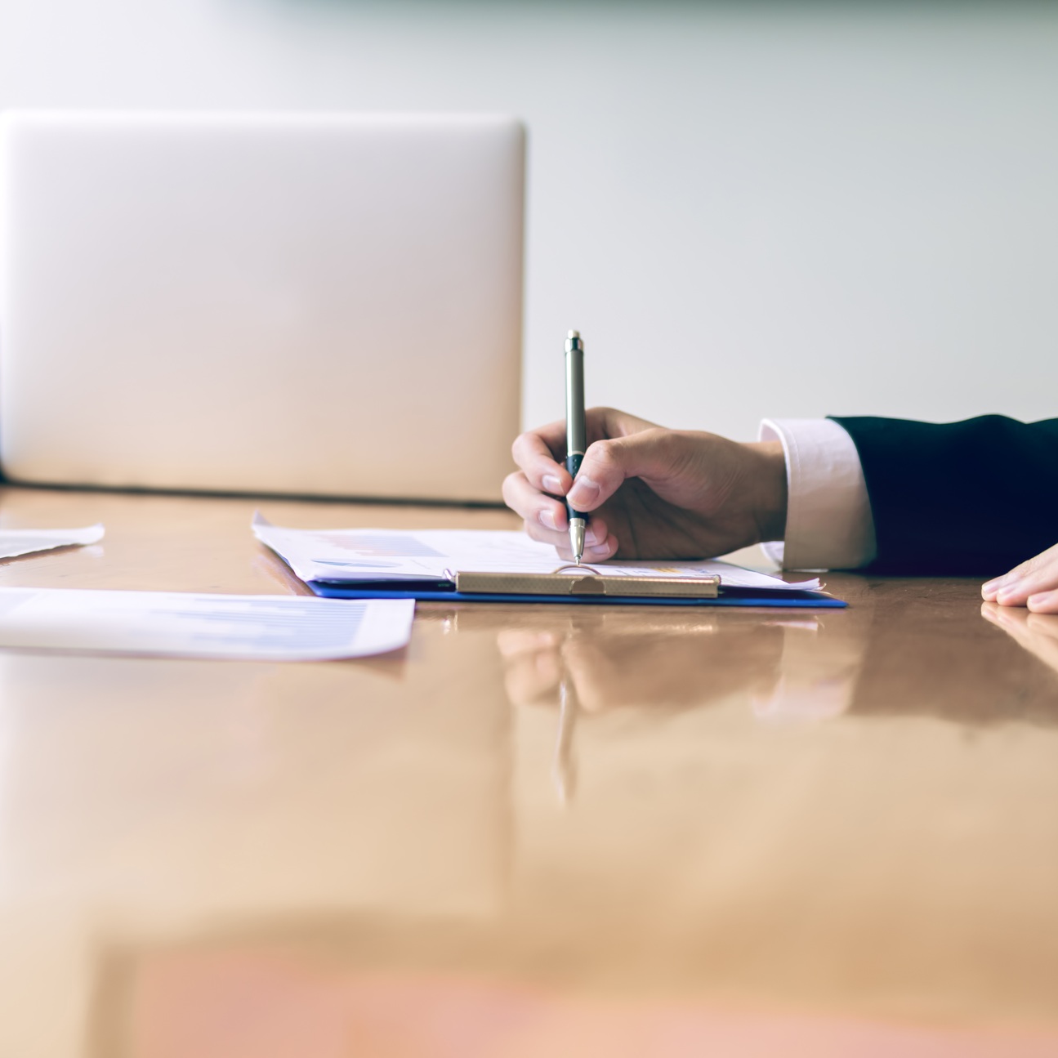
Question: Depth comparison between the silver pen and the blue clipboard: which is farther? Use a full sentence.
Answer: Of the silver pen and the blue clipboard, the camera is farther from the silver pen.

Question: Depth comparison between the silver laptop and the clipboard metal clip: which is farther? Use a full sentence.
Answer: Of the silver laptop and the clipboard metal clip, the camera is farther from the silver laptop.

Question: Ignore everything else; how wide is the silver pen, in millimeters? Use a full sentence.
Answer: A grasp on the silver pen requires a jaw opening of about 11 millimeters.

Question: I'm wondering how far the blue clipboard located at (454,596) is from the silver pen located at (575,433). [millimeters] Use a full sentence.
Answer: Going straight from the silver pen located at (575,433) to the blue clipboard located at (454,596) covers 176 millimeters.

